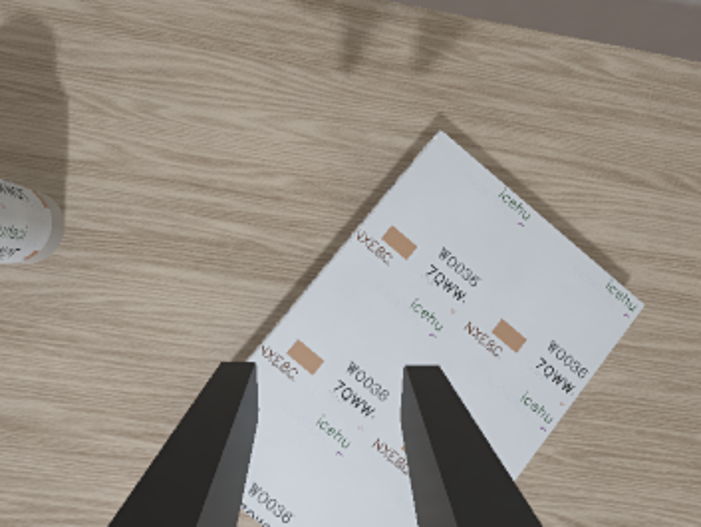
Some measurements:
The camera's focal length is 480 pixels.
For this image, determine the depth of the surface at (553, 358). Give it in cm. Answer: I'd say 27.1 cm.
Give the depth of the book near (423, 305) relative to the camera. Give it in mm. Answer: Roughly 263 mm from the viewpoint.
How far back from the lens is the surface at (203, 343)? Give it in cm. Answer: About 27.4 cm from the camera.
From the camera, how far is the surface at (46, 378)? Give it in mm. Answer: It's about 264 mm away.
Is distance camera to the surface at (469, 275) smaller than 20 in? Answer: yes
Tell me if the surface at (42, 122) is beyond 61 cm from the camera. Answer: no
